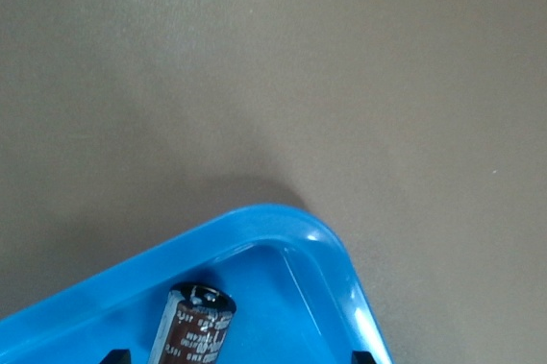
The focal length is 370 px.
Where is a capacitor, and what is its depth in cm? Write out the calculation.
Pixel: (198, 313)
Edge pixels: (157, 333), (217, 355)
Size in pixels = √((217 - 157)² + (355 - 333)²) = 64 px
True size ≈ 2.7 cm
Depth = focal length × true size / size in pixels = 370 × 2.7 / 64 = 15.6 cm
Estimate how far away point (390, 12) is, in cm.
15.6
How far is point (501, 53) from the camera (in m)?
0.164
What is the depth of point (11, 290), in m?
0.171
